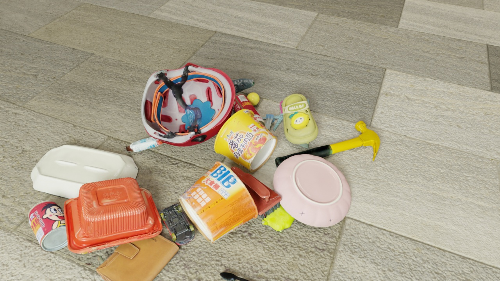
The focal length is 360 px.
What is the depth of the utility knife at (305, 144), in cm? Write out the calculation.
Edge pixels: (307, 99), (306, 149)
True span across the view: about 14.4 cm
Span in pixels = sqrt((307 - 306)^2 + (149 - 99)^2) = 50 px
Distance = focal length * true span / span in pixels = 360 * 14.4 / 50 = 103.7 cm
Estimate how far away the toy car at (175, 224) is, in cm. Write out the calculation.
Edge pixels: (169, 206), (188, 242)
True span across the view: about 9.0 cm
Span in pixels = sqrt((188 - 169)^2 + (242 - 206)^2) = 41 px
Distance = focal length * true span / span in pixels = 360 * 9.0 / 41 = 79.0 cm
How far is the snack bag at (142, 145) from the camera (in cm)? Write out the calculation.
Edge pixels: (126, 149), (160, 140)
True span across the view: about 9.4 cm
Span in pixels = sqrt((160 - 126)^2 + (149 - 140)^2) = 35 px
Distance = focal length * true span / span in pixels = 360 * 9.4 / 35 = 96.7 cm
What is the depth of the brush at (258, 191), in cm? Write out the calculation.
Edge pixels: (234, 166), (264, 216)
True span across the view: about 13.3 cm
Span in pixels = sqrt((264 - 234)^2 + (216 - 166)^2) = 58 px
Distance = focal length * true span / span in pixels = 360 * 13.3 / 58 = 82.6 cm
